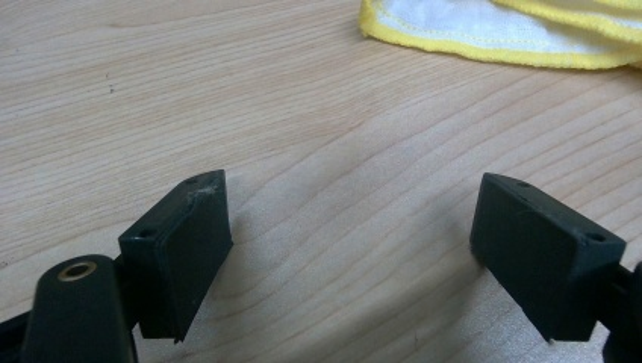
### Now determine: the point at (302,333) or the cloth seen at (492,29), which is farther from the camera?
The cloth seen at (492,29).

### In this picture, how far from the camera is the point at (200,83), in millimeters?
133 millimeters.

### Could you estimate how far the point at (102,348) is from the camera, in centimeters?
4.5 centimeters.

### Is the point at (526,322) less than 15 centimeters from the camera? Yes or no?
Yes.

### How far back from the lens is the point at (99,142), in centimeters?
12.0 centimeters.

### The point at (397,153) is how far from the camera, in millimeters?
117 millimeters.

